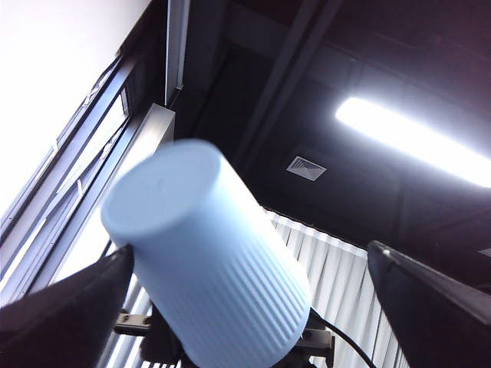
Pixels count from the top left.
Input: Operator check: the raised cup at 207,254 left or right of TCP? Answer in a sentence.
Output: In the photo, the raised cup at 207,254 is found to the left of the gripper.
